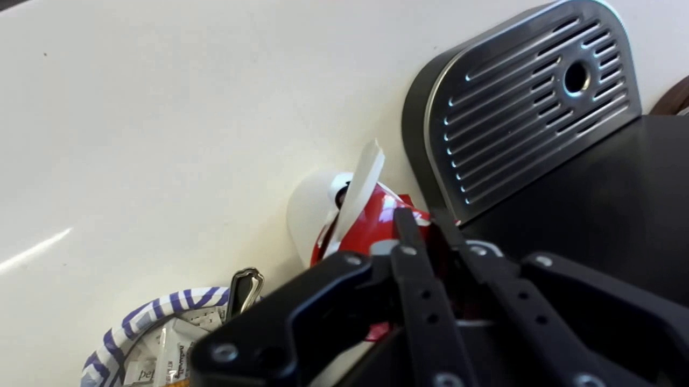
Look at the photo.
Looking at this photo, what's the depth of the spot at x=76, y=342? (in metres) No need to be exact. Number only.
Answer: 0.27
Looking at this photo, what's the depth of the spot at x=468, y=101? (in metres) No need to be exact. Number only.
Answer: 0.28
Looking at this photo, what's the depth of the spot at x=41, y=224? (in metres) No need to be exact. Number only.
Answer: 0.25
